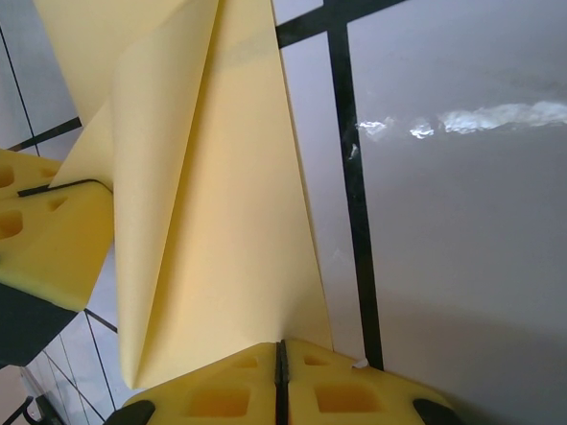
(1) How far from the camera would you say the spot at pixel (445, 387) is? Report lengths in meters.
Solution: ~0.064 m.
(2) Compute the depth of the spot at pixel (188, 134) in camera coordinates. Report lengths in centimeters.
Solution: ~9.0 cm.
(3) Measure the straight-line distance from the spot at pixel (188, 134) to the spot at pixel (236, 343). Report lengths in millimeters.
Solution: ~60 mm.
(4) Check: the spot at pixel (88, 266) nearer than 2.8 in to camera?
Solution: No.
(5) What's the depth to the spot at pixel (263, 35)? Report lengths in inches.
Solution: ~2.8 in.
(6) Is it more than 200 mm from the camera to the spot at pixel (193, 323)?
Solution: No.
